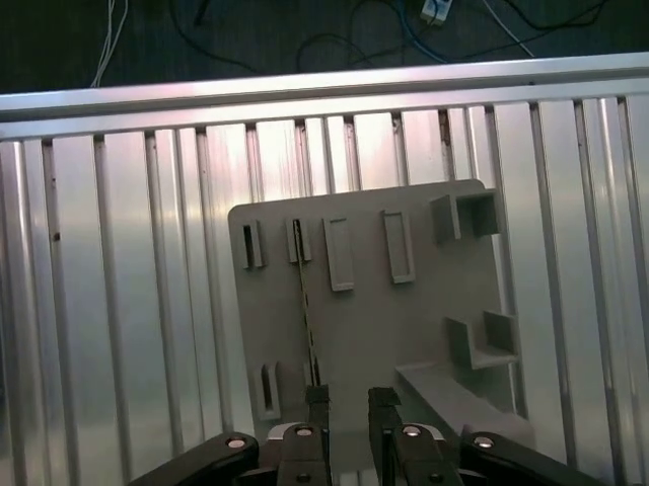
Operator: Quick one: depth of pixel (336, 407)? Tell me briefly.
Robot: It's about 31.0 centimetres away.
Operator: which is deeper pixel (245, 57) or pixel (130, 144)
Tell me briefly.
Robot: Pixel (245, 57) is the farther one.
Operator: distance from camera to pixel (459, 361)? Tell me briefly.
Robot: It's roughly 30.4 centimetres from the lens.
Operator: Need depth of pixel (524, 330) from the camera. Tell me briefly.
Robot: The camera is 33.0 centimetres from pixel (524, 330).
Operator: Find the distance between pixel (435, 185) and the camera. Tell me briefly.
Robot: Around 32.4 centimetres.
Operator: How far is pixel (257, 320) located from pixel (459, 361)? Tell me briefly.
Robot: Approximately 15.8 centimetres.
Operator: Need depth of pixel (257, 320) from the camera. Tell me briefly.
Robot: About 31.0 centimetres from the camera.
